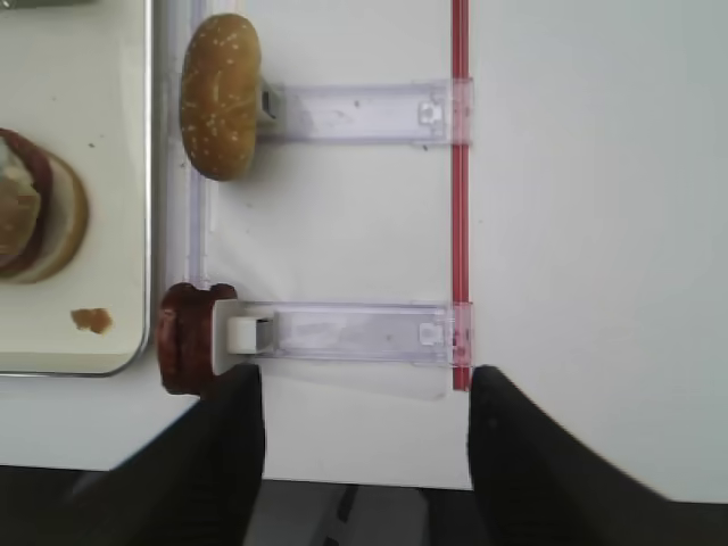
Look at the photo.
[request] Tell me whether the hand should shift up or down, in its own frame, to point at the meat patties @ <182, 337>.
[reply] Move the gripper down.
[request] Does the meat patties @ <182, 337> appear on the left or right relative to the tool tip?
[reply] Left!
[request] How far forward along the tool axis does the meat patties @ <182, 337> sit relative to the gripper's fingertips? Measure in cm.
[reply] The meat patties @ <182, 337> is 15.6 cm ahead.
